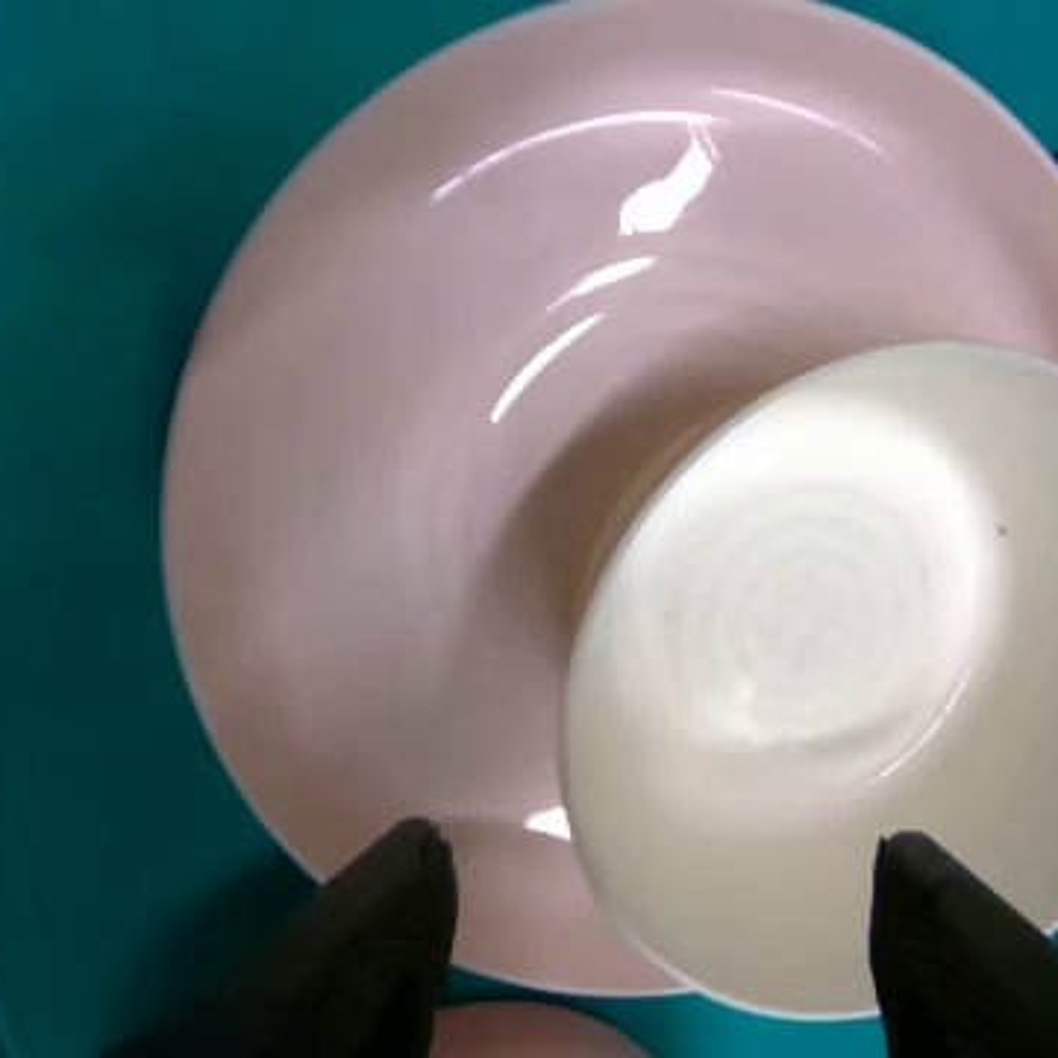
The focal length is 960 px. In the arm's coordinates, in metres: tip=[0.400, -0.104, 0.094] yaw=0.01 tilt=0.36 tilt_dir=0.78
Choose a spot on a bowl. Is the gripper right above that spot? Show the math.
Bowl: at (889, 650)
Going straight down, the gripper lands at: (531, 606)
Error right in the picture ~ 0.078 m
Error up in the picture ~ -0.016 m
Picture right, in the arm's axes = (cos(yaw), sin(yaw)) = (cos(0.01), sin(0.01)) = (1.000, 0.010)
Picture up, in the arm's axes = (-sin(yaw), cos(yaw)) = (-0.010, 1.000)
Move = error right * picture right + error up * picture up = 0.078 * (1.000, 0.010) + (-0.016) * (-0.010, 1.000) = (0.078, -0.015) m
New position = tip + move = (0.400, -0.104) + (0.078, -0.015) = (0.478, -0.119) m
Length of the move = sqrt(0.078**2 + (-0.015)**2) = 0.079 m
Lined up (within 0.02 m)? 0.079 >= 0.02, so no
